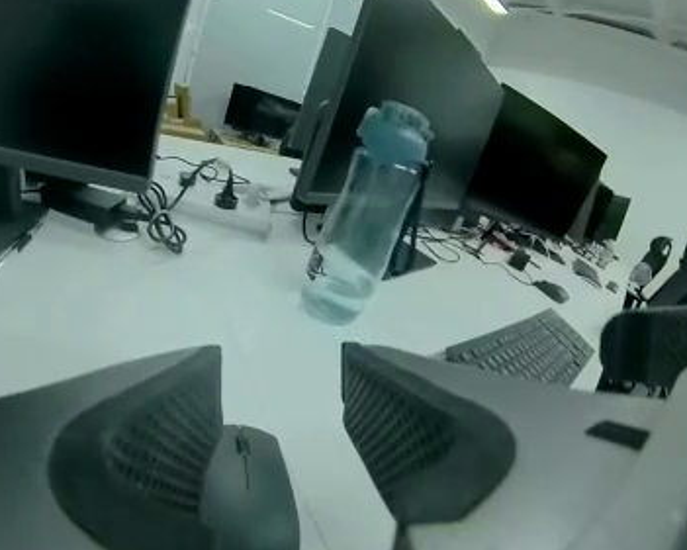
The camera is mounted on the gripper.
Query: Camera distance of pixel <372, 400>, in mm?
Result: 94 mm
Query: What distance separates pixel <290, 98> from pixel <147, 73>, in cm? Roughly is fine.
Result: 288 cm
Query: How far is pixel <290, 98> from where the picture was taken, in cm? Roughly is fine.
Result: 255 cm
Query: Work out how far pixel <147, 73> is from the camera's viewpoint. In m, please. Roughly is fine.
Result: 0.16 m
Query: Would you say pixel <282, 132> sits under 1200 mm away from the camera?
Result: no
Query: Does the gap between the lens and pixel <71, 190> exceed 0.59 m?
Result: no
